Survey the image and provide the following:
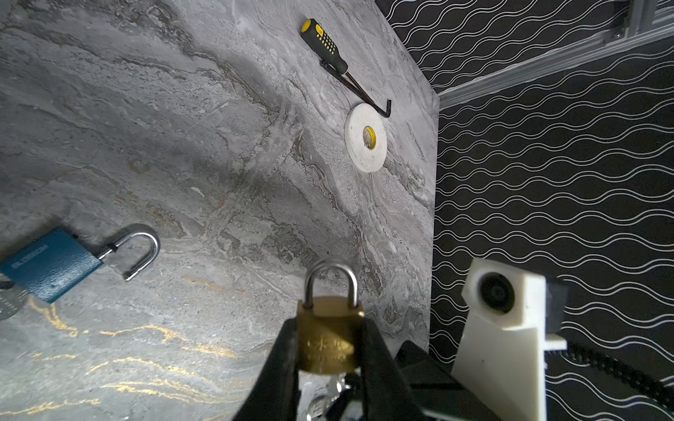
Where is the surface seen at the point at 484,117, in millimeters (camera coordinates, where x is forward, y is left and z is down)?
(686, -449, -217)

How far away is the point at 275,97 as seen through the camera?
1.022 ft

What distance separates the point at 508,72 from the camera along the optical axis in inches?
25.57

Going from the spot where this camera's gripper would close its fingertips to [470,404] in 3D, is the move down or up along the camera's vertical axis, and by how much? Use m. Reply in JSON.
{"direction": "down", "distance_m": 0.048}

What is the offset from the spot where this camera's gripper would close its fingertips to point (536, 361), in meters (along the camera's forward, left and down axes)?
(0.028, -0.108, 0.029)

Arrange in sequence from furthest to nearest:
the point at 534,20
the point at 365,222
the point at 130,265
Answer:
1. the point at 534,20
2. the point at 365,222
3. the point at 130,265

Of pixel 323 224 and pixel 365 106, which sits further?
pixel 365 106

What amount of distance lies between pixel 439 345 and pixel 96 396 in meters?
0.660

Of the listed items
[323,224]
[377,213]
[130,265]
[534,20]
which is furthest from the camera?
[534,20]

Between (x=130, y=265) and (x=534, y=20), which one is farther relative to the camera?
(x=534, y=20)

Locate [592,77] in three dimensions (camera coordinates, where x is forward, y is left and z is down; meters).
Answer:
(0.537, -0.597, -0.255)

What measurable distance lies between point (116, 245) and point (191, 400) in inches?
6.06

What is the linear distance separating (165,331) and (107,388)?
4.7 cm

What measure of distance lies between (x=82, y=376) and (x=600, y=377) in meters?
0.714

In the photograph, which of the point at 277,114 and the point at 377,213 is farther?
the point at 377,213

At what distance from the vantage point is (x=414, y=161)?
1.924 ft

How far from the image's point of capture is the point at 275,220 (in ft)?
0.986

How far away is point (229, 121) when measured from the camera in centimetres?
26.7

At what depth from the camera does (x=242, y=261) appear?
267 millimetres

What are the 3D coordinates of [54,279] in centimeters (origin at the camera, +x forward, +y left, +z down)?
(16.1, 18.9, 5.3)

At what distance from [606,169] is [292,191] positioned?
2.075ft

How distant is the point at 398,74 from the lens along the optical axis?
0.559 metres

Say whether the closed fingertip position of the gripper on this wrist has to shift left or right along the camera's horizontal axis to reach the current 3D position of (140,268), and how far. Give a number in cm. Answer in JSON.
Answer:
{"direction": "left", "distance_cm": 16.0}

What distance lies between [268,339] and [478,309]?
23.8 centimetres

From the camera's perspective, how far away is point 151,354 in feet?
0.675

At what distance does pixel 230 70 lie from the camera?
27.1 centimetres

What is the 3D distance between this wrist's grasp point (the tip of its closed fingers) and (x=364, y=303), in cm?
34.9
